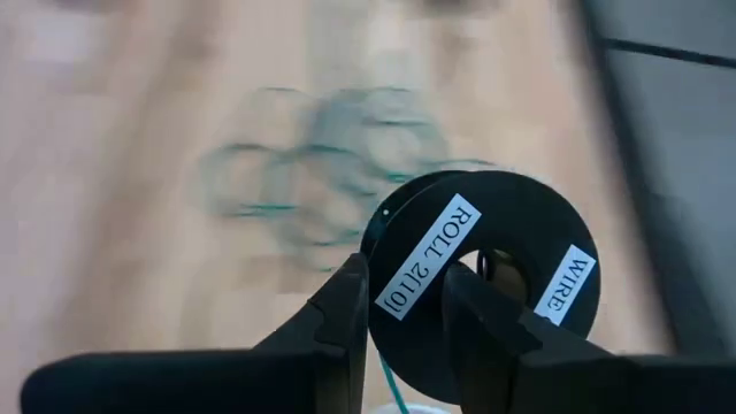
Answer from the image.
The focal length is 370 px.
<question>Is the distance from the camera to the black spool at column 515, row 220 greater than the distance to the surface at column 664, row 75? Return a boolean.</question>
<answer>false</answer>
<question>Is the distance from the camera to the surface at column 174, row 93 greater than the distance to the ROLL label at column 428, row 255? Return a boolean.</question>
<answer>true</answer>
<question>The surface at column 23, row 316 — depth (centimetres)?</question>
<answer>27.6 cm</answer>
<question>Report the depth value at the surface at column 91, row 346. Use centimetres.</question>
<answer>27.6 cm</answer>
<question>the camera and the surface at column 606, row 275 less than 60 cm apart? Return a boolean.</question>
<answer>true</answer>
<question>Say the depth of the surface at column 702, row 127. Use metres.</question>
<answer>1.490 m</answer>
